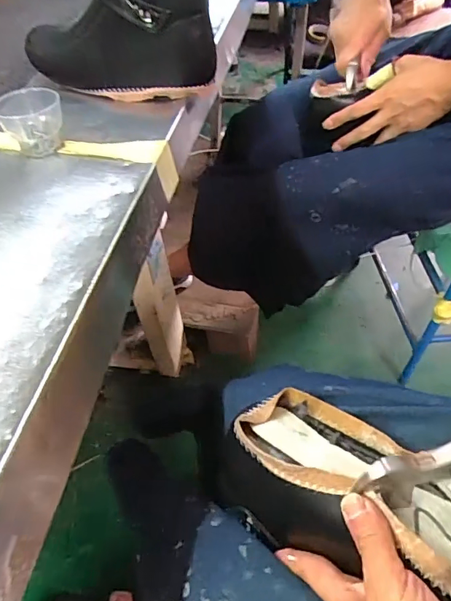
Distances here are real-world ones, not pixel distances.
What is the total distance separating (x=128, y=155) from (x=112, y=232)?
11.5cm

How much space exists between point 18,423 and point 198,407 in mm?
767

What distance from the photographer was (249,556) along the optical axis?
36.9cm

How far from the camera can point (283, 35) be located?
2.12 m

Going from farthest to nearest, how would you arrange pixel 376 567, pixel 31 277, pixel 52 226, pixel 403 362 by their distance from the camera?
pixel 403 362 > pixel 52 226 > pixel 31 277 > pixel 376 567

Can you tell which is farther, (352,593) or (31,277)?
(31,277)

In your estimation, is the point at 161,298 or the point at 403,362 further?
the point at 403,362

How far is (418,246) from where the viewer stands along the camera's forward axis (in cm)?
92.3

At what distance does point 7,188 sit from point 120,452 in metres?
0.32

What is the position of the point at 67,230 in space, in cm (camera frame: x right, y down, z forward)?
(-13.7, -6.2, 40.8)

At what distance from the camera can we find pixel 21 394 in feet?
1.03

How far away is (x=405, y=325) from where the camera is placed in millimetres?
995

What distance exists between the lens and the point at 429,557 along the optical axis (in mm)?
296

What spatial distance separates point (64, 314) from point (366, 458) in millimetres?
267

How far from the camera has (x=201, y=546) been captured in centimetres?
38.8

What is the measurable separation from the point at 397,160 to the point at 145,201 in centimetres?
38.0

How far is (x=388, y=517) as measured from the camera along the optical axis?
1.020ft

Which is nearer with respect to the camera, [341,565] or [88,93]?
[341,565]

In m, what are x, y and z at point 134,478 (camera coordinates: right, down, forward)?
(-0.103, 0.202, 0.542)

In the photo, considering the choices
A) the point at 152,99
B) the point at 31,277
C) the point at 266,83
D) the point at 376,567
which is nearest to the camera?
the point at 376,567

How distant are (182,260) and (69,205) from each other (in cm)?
55.1

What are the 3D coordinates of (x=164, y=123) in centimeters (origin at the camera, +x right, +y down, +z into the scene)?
(-7.4, -21.7, 56.0)

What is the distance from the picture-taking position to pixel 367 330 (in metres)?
1.12
